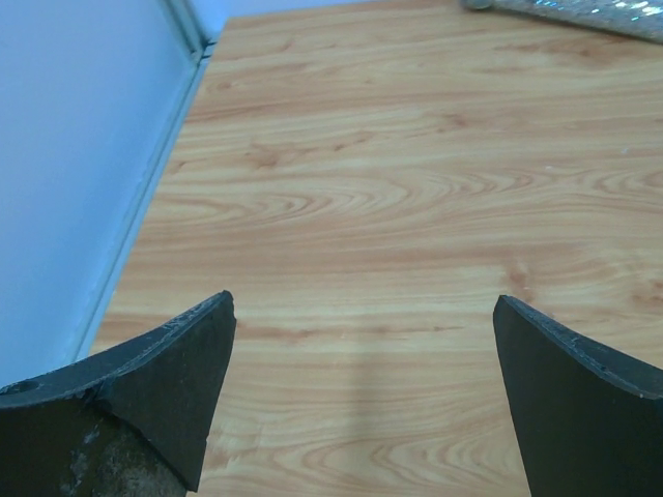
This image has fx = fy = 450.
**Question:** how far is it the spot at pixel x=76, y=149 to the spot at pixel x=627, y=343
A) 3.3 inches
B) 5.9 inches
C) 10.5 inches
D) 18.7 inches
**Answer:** D

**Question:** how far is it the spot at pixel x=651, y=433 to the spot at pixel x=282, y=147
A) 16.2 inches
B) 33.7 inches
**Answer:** A

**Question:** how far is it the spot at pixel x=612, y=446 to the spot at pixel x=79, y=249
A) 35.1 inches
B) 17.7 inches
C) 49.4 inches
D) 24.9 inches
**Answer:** B

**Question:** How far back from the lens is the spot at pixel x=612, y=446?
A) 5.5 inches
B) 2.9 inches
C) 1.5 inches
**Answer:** B

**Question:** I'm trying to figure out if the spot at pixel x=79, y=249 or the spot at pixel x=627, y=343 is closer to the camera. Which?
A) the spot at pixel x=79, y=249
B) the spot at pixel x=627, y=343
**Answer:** B

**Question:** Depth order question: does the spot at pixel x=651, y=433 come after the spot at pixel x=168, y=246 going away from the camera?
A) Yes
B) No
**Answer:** B

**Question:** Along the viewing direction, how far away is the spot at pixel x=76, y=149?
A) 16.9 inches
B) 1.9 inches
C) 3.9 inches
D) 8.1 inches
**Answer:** A

